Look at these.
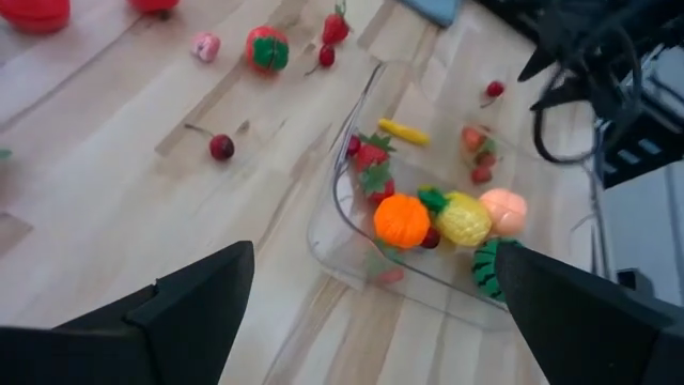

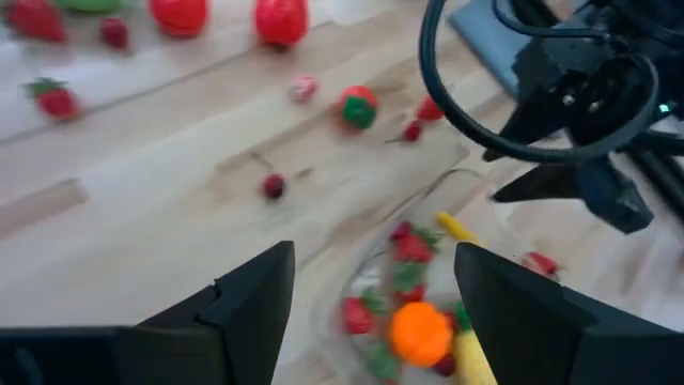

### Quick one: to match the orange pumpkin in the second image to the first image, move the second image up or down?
up

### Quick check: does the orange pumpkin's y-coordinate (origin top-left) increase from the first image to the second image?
yes

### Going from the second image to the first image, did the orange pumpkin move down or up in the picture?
up

